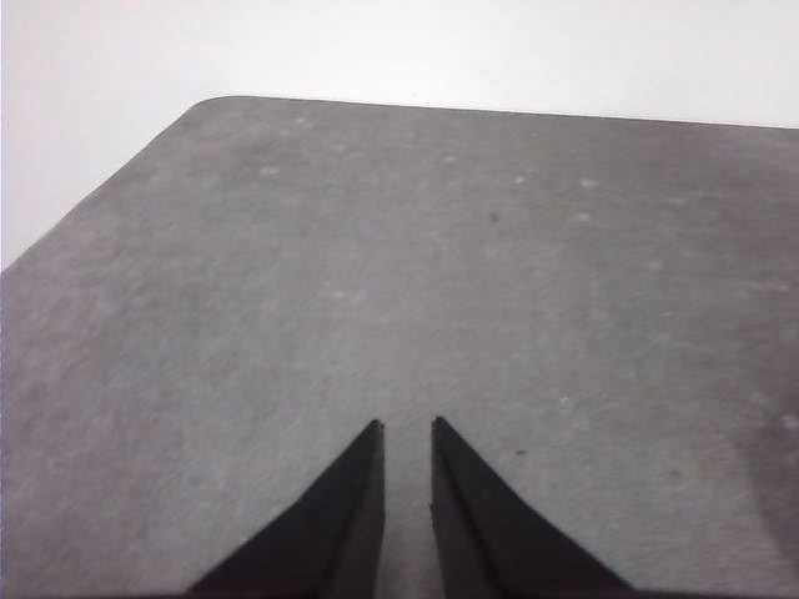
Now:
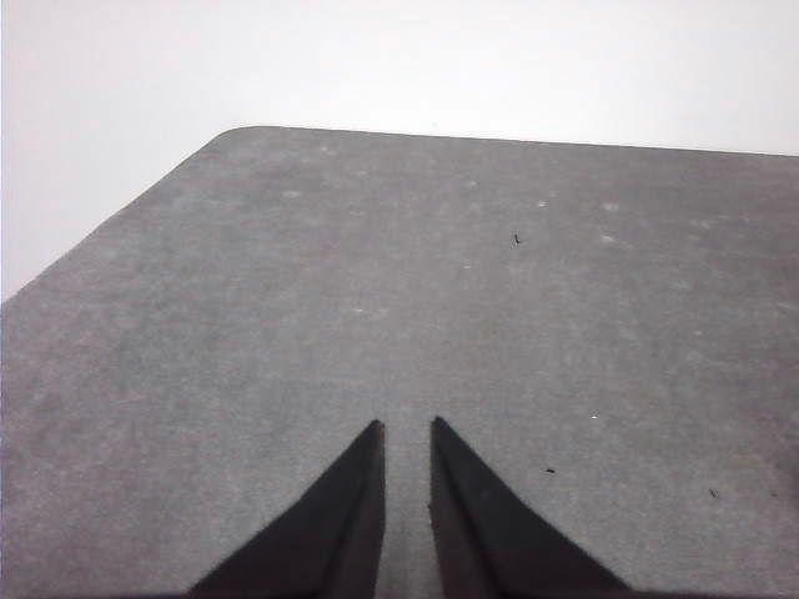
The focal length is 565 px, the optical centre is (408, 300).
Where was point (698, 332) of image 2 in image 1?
[667, 313]
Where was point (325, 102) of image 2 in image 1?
[302, 73]
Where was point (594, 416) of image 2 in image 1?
[565, 398]
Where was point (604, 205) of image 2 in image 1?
[581, 181]
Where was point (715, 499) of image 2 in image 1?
[677, 478]
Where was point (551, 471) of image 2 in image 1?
[522, 452]
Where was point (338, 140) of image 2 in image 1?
[317, 112]
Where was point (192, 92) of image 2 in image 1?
[165, 62]
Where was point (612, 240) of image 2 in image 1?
[587, 218]
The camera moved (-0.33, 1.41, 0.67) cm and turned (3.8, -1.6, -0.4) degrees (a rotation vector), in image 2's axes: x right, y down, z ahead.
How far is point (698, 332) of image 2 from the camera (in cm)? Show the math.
In image 1: (667, 313)
Lens distortion: small
Without the rotation = (667, 313) rotated by (-3.8, 1.6, 0.4) degrees = (687, 353)
Shift in y = 353 - 332 = 21 px
Pixels from centre = 353 - 300 = 53 px
Depth = (focal length * move down - pixels from centre * move ahead) / shift = (565 * 1.41 - 53 * 0.67) / 21 = (796.65 - 35.51) / 21 = 761.14 / 21 = 36.2 cm
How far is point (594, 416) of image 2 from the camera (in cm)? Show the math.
In image 1: (565, 398)
Lens distortion: small
Without the rotation = (565, 398) rotated by (-3.8, 1.6, 0.4) degrees = (584, 439)
Shift in y = 439 - 416 = 23 px
Pixels from centre = 439 - 300 = 139 px
Depth = (focal length * move down - pixels from centre * move ahead) / shift = (565 * 1.41 - 139 * 0.67) / 23 = (796.65 - 93.13) / 23 = 703.52 / 23 = 30.6 cm
